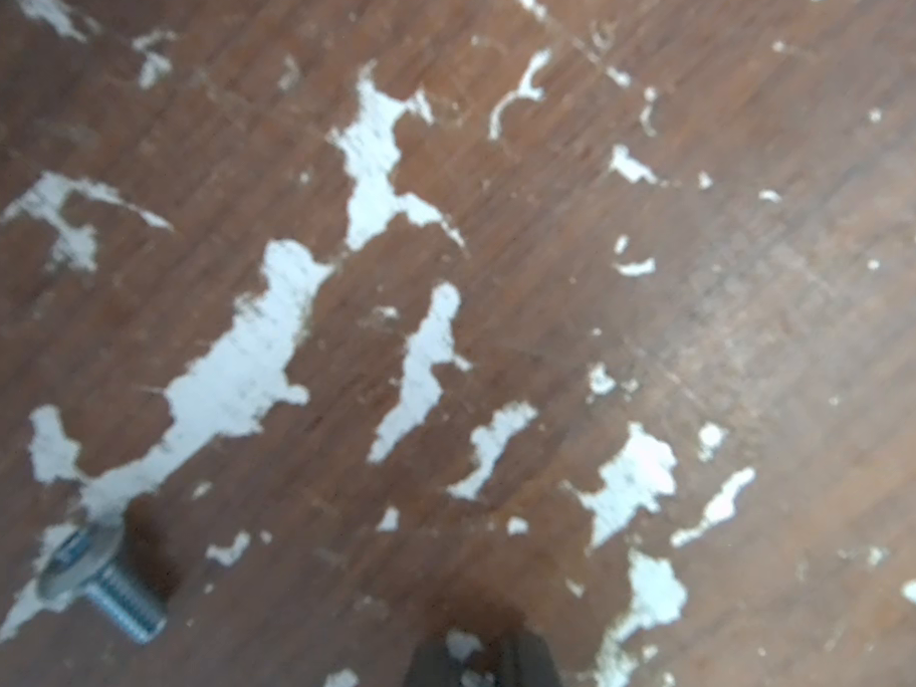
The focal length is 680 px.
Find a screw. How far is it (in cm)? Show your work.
Location: (85, 567)
Edges: (55, 551), (154, 593)
Apparent size = sqrt((154 - 55)^2 + (593 - 551)^2) = 108 px
Actual size: about 1.3 cm
Depth = focal length * actual size / apparent size = 680 * 1.3 / 108 = 8.2 cm
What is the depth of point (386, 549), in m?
0.092
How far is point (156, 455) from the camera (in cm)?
8.8
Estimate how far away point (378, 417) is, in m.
0.087
